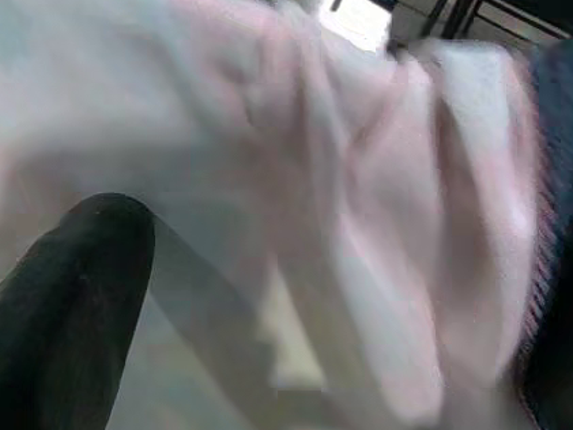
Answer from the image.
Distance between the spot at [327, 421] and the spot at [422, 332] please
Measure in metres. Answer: 0.040 m
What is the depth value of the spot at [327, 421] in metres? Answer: 0.118 m
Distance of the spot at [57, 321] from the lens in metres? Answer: 0.062 m
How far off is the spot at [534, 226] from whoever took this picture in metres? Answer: 0.071 m
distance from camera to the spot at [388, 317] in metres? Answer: 0.089 m
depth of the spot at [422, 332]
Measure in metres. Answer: 0.088 m
